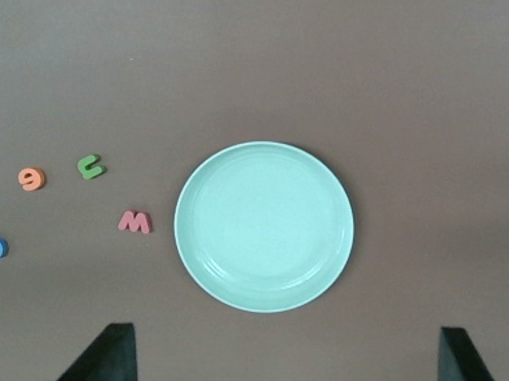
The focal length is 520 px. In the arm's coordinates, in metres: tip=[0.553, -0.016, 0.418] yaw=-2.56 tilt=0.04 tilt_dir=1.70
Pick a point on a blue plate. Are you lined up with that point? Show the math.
Blue plate: at (264, 228)
Where the gripper would land: (318, 148)
Error right in the picture ≈ -0.063 m
Error up in the picture ≈ -0.092 m
Picture right, in the arm's axes = (cos(yaw), sin(yaw)) = (cos(-2.56), sin(-2.56)) = (-0.836, -0.549)
Picture up, in the arm's axes = (-sin(yaw), cos(yaw)) = (0.549, -0.836)
Move = error right × picture right + error up × picture up = -0.063 × (-0.836, -0.549) + (-0.092) × (0.549, -0.836) = (0.002, 0.111) m
New position = tip + move = (0.553, -0.016) + (0.002, 0.111) = (0.555, 0.095) m
Distance to move = √(0.002² + 0.111²) = 0.111 m
Lined up (within 0.02 m)? 0.111 ≥ 0.02, so no
